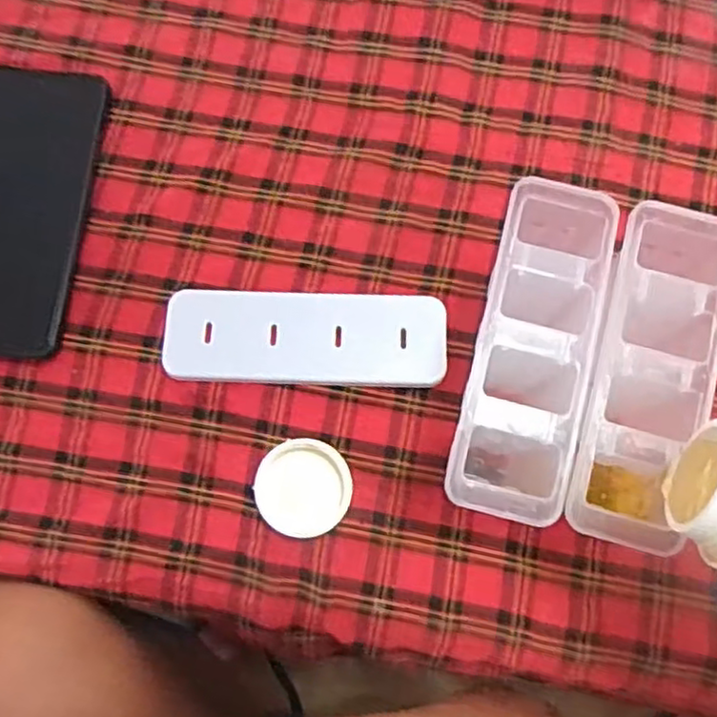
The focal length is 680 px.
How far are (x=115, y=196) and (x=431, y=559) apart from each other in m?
0.261

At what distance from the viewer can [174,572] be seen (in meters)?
0.345

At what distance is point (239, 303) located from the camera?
0.362m

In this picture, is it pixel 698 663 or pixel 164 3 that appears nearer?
pixel 698 663

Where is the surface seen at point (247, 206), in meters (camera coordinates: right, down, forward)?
(-0.062, -0.085, 0.383)

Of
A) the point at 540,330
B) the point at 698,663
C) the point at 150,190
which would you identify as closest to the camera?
the point at 540,330

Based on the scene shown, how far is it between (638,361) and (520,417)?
54 millimetres

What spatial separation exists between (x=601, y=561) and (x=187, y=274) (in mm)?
262

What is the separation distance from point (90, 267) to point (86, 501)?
0.410 feet

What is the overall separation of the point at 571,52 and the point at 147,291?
0.280 m

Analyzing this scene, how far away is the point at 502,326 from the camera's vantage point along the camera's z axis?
28.4 cm

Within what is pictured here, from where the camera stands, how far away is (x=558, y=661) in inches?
13.19

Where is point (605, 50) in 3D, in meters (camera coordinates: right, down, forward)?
(0.145, -0.181, 0.400)

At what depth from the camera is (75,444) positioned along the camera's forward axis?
0.357 m

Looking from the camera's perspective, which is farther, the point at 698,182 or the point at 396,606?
the point at 698,182

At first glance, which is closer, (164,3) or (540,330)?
(540,330)

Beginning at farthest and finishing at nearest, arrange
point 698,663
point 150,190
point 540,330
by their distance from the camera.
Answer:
1. point 150,190
2. point 698,663
3. point 540,330

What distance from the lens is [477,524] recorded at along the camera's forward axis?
0.345 metres

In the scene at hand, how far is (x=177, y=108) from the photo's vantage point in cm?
39.9

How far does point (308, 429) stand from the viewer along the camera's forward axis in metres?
0.353

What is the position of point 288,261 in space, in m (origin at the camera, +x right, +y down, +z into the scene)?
(-0.039, -0.053, 0.376)

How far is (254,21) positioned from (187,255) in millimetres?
153

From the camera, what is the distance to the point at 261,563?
337 millimetres
